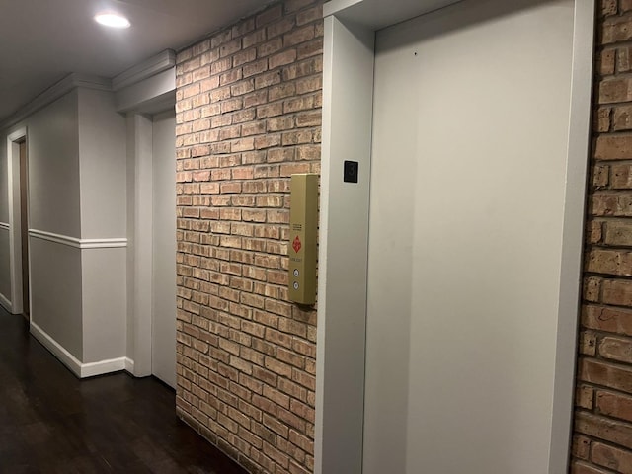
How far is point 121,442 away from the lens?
2.87m

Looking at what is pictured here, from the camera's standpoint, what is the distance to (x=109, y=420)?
3.17m

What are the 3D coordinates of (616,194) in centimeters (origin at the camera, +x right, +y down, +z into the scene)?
(76, -11, 123)

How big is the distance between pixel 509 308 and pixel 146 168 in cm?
307

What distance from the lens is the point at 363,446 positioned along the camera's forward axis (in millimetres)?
2209

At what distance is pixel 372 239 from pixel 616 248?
1.05 meters

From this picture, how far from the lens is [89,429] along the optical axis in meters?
3.04

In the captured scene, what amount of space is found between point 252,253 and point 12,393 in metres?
2.44

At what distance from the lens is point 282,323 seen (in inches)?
90.3

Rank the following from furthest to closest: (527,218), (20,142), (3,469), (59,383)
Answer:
(20,142), (59,383), (3,469), (527,218)

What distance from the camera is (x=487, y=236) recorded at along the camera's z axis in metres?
1.73

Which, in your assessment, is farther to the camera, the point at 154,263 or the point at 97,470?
the point at 154,263

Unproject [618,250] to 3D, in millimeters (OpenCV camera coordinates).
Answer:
(764, 34, 1228)

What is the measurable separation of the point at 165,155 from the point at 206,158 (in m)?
1.04

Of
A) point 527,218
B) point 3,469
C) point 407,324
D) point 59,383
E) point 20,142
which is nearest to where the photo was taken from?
point 527,218

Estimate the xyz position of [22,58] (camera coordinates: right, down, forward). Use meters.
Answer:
(-1.98, -1.20, 3.27)

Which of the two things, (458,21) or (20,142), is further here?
(20,142)

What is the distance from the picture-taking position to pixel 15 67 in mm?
3518

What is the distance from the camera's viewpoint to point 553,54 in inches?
60.4

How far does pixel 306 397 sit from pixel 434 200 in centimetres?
102

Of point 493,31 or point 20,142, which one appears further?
point 20,142

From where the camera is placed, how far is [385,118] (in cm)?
208

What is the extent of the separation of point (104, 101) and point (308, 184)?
2604mm
